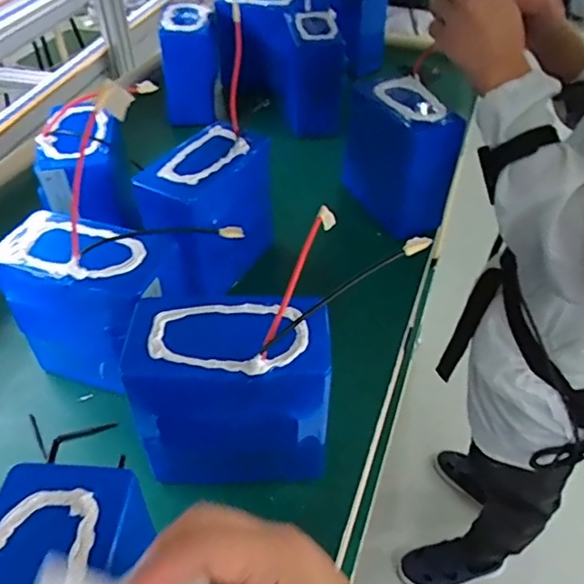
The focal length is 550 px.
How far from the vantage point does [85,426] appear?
0.487 metres

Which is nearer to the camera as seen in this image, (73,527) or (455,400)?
(73,527)

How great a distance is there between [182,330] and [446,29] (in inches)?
18.24

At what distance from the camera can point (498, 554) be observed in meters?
1.119

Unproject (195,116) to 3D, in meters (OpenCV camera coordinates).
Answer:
(-0.155, -0.281, 0.876)

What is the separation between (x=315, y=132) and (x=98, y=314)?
1.737ft

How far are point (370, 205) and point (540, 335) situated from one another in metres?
0.271

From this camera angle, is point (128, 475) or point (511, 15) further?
point (511, 15)

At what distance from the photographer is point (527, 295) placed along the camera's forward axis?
0.659 meters

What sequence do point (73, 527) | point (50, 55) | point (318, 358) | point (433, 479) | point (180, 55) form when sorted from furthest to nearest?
point (50, 55) > point (433, 479) > point (180, 55) > point (318, 358) > point (73, 527)

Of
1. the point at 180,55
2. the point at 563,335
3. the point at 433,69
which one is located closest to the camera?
the point at 563,335

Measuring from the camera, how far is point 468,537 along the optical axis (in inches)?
50.42

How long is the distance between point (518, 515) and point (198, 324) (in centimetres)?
84.0

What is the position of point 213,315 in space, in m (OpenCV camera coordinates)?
(-0.056, 0.017, 0.391)

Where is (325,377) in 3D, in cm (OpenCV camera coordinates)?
(2.2, 5.6, 35.9)

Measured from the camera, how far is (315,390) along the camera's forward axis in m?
0.364

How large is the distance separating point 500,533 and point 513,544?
0.045 metres

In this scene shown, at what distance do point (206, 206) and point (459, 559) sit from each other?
1.110 meters

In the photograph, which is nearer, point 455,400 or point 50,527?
point 50,527

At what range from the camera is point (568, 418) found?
751 mm

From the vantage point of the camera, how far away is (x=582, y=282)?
52.7 centimetres

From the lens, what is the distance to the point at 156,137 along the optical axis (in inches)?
34.76

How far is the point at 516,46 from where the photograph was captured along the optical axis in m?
0.570
